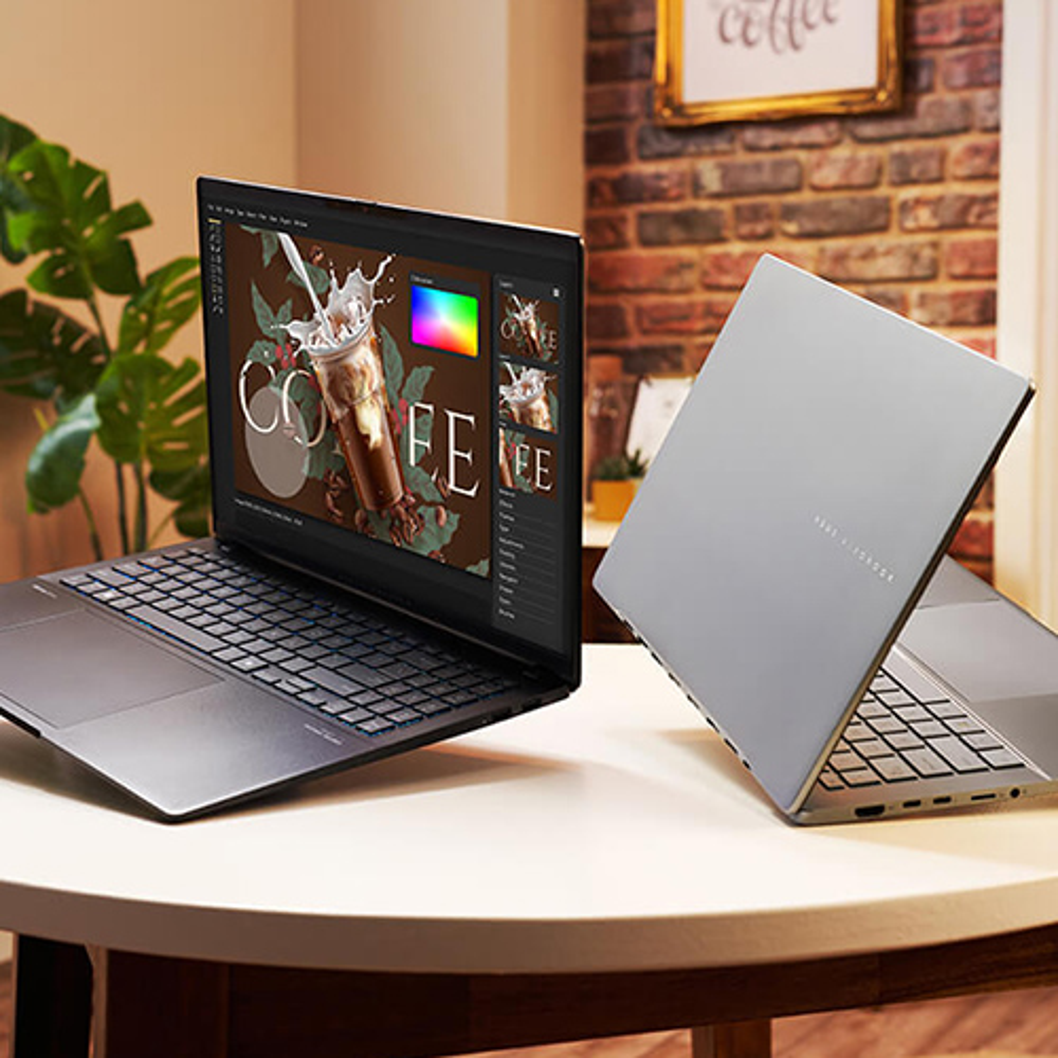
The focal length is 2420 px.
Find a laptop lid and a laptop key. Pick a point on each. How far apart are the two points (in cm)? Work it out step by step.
Laptop lid: pixel (803, 511), depth ≈ 129.5 cm
Laptop key: pixel (176, 629), depth ≈ 145.0 cm
Gap across the image ≈ 36.4 cm
Depth gap = 145.0 - 129.5 = 15.5 cm
Straight-line distance = √(gap across the image² + depth gap²) = √(36.4² + 15.5²) = 39.6 cm
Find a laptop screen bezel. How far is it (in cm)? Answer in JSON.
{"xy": [375, 557], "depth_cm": 146.3}
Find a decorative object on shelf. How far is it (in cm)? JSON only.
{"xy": [616, 485], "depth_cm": 339.5}
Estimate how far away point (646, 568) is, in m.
1.426
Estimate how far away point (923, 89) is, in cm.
351.2
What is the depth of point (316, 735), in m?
1.305
